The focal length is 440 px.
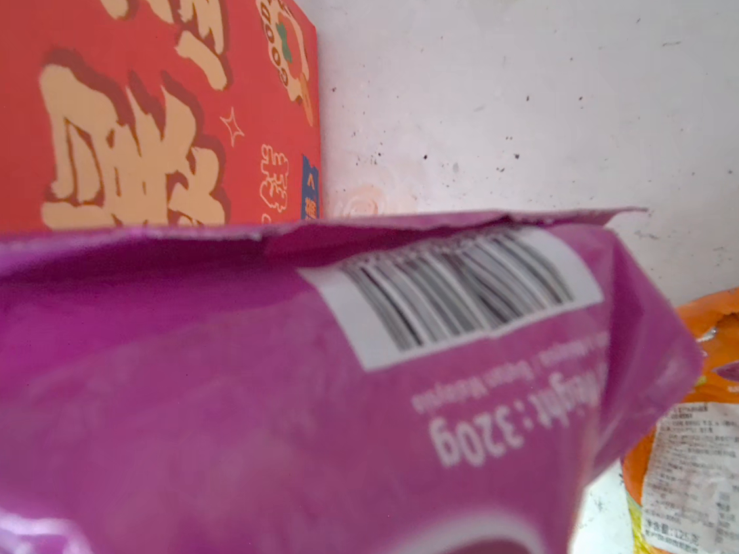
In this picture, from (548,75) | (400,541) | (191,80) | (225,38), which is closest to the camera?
(400,541)

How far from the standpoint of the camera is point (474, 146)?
0.252m

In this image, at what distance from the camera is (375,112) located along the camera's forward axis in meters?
0.281

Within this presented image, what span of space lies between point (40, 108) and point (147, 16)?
0.181 feet

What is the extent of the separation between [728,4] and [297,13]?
8.40 inches

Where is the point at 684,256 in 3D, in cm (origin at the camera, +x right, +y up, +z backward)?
(14.7, 0.8, -20.4)

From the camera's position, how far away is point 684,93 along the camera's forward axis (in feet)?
0.698

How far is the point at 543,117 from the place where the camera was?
0.238m

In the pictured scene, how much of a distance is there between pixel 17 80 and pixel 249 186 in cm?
9.5

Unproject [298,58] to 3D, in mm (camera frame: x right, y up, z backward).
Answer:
(-40, 113, -260)

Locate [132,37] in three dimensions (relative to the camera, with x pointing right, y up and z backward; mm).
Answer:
(-74, 69, -146)

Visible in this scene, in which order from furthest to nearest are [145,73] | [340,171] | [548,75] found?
[340,171], [548,75], [145,73]

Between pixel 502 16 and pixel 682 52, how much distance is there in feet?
0.297

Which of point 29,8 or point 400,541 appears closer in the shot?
point 400,541

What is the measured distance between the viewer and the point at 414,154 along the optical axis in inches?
10.49

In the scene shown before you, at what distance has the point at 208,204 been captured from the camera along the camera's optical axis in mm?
173

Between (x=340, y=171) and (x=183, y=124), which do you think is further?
(x=340, y=171)

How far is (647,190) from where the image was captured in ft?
0.701

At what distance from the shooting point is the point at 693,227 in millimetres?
204

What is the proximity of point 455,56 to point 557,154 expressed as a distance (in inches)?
3.20

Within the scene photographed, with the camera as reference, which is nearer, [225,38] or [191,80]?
[191,80]

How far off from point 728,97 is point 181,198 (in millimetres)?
239

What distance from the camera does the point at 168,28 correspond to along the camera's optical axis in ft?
0.525
